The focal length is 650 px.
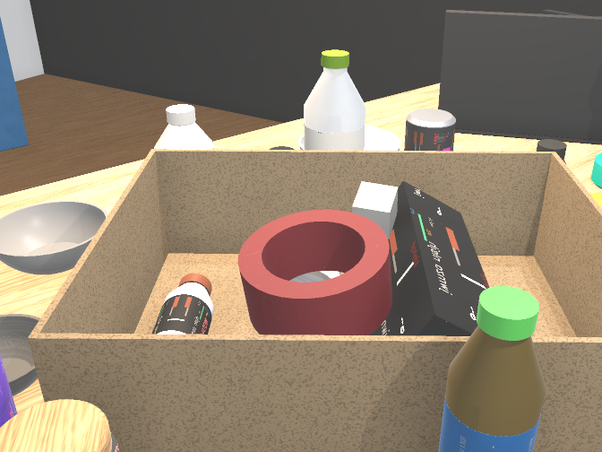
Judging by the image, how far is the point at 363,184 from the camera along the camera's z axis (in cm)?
57.2

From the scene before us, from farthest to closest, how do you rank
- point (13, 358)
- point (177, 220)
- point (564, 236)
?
point (177, 220) → point (564, 236) → point (13, 358)

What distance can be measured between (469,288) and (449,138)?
238 mm

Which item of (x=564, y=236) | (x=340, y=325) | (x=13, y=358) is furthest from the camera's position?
(x=564, y=236)

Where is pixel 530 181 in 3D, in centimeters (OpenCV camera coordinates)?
(23.1, -4.5, 64.6)

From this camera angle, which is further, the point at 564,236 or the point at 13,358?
the point at 564,236

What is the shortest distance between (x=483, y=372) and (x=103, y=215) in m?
0.49

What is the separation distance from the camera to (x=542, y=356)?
1.246ft

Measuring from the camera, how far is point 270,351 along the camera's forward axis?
1.264 feet

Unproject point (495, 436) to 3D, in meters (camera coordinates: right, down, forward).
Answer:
(0.103, 0.111, 0.339)

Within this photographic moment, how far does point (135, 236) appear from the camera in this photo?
0.58 metres

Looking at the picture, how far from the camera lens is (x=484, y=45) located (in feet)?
3.05

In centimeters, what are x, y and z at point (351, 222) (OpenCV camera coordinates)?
(3.9, -0.2, 49.8)

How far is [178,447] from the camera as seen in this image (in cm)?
42.5

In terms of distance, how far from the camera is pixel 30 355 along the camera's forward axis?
1.803 feet

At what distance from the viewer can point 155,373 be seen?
0.40 metres

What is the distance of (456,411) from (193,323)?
0.25 meters

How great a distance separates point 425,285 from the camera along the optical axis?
0.46m

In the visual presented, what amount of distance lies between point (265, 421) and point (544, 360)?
0.574 ft

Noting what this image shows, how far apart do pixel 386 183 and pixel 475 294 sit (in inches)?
7.68

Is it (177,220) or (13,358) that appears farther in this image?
(177,220)

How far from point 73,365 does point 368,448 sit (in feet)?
0.63
